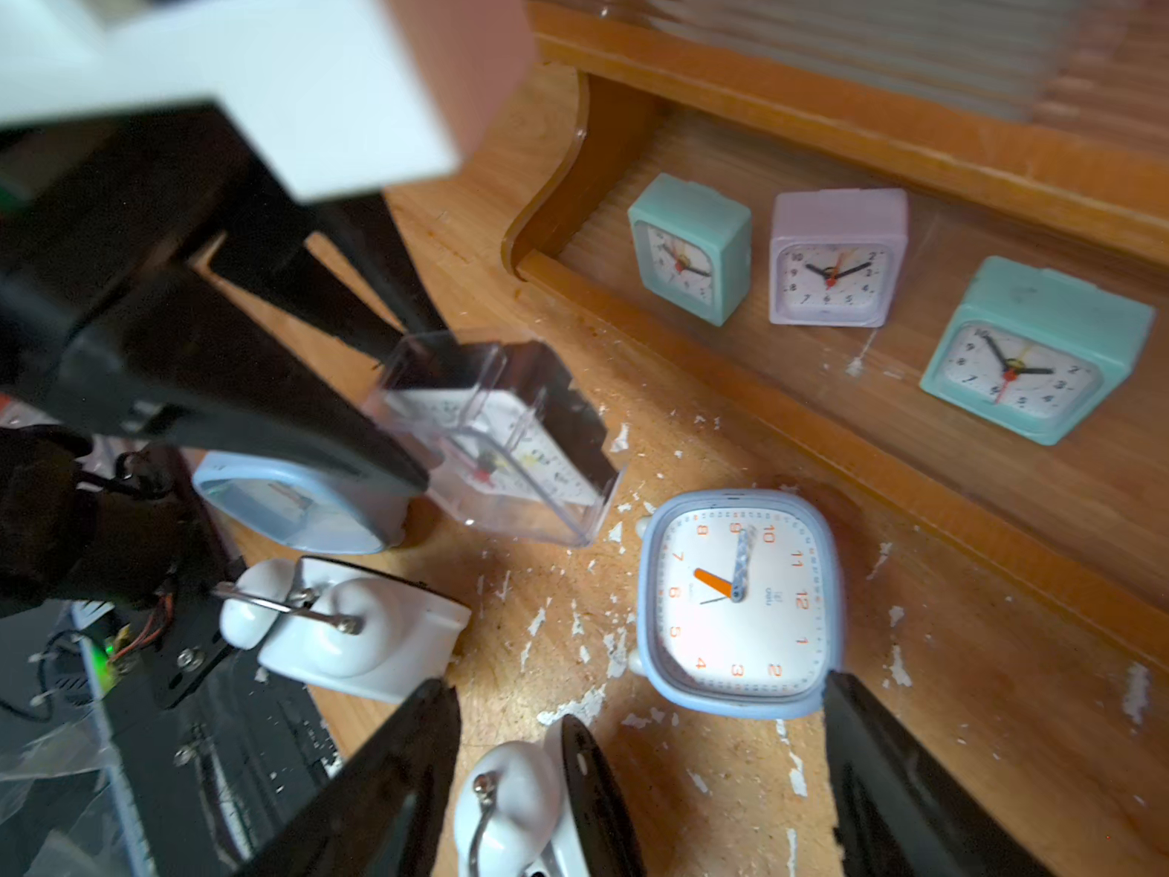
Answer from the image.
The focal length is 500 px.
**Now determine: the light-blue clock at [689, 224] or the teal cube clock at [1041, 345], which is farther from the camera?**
the light-blue clock

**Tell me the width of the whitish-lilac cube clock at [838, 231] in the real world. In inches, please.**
2.4 inches

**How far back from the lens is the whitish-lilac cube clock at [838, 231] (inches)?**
9.1 inches

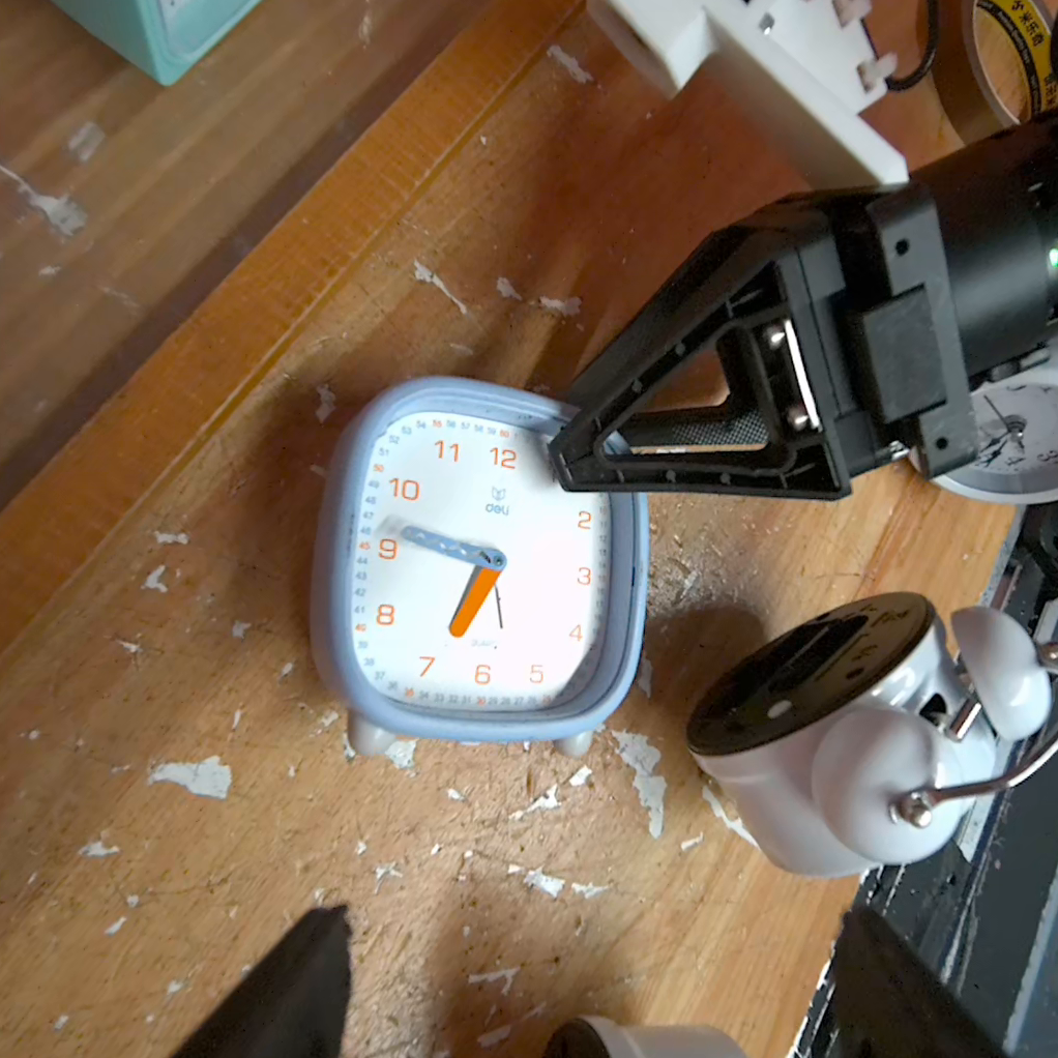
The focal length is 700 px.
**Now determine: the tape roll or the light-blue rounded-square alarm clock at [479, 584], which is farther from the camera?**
the tape roll

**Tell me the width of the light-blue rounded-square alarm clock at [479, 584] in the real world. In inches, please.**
3.6 inches

